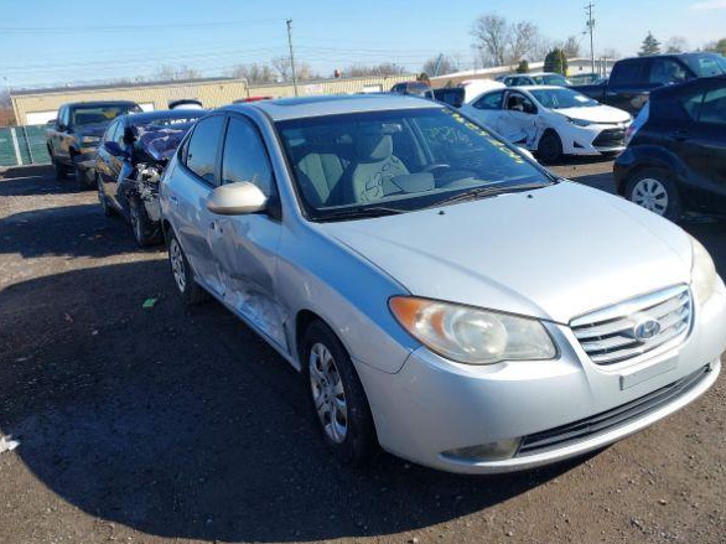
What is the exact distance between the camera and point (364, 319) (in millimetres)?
2677

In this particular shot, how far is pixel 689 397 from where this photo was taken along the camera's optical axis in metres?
2.85

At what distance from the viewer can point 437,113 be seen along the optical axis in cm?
438

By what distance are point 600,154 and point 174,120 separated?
793 centimetres

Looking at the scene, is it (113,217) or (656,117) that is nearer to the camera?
(656,117)

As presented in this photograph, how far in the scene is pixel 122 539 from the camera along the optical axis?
283 centimetres

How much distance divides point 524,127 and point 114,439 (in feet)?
38.8

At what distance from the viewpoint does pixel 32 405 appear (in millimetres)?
4173

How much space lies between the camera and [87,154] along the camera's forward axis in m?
14.1

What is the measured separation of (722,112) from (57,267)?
7.46 m

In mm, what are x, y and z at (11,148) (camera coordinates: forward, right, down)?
(28281, -15212, -5366)

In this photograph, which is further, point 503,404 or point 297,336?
point 297,336

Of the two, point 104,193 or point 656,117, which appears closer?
point 656,117

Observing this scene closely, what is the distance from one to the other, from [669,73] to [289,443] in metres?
13.4

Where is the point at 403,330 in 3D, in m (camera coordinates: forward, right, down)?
(2.55, 0.16, 0.23)

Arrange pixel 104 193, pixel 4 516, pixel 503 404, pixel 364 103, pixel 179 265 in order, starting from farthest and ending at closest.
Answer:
pixel 104 193, pixel 179 265, pixel 364 103, pixel 4 516, pixel 503 404

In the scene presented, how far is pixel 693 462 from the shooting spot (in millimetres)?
2970

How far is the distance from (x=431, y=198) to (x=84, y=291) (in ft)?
14.8

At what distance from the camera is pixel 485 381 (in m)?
2.42

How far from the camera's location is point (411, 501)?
9.50 ft

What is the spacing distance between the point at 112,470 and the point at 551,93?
12.7m

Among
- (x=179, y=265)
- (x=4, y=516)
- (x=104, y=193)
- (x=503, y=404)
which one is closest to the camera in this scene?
(x=503, y=404)

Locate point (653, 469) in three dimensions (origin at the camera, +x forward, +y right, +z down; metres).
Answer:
(2.95, 1.33, 0.91)
